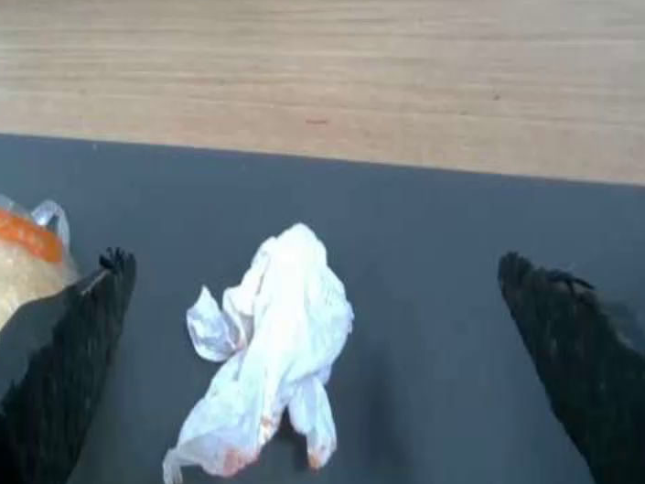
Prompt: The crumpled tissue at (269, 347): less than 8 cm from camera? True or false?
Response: false

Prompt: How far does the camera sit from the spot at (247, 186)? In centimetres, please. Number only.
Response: 22.1

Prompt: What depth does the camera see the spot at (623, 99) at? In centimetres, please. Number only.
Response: 28.4

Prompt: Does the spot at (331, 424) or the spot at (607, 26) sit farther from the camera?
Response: spot at (607, 26)

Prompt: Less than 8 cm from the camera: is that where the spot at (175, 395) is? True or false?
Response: false

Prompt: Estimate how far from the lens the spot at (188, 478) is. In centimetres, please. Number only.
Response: 14.6

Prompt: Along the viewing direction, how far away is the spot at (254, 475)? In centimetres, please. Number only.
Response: 14.8

